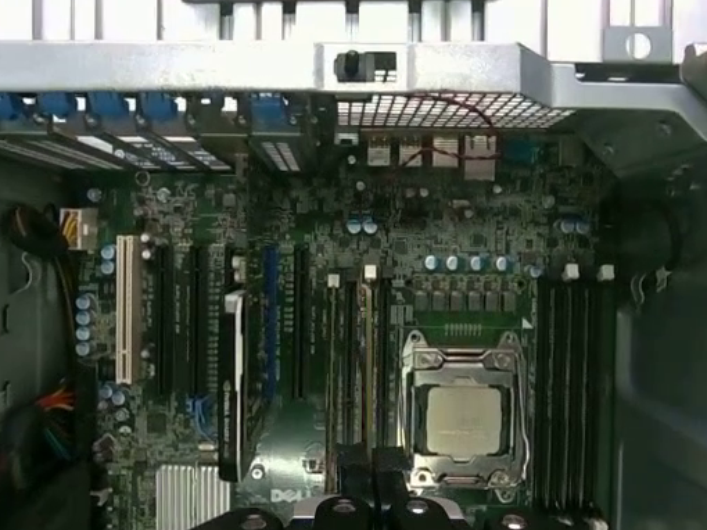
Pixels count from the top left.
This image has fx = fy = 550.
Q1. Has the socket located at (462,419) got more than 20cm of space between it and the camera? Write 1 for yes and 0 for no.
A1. 1

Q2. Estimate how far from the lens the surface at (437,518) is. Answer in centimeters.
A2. 10.9

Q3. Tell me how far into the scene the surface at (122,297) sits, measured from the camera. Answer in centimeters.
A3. 31.0

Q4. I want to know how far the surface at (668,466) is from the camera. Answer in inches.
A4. 11.0

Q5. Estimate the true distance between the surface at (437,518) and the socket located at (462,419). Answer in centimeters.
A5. 22.4

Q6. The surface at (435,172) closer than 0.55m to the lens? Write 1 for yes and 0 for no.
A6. 1

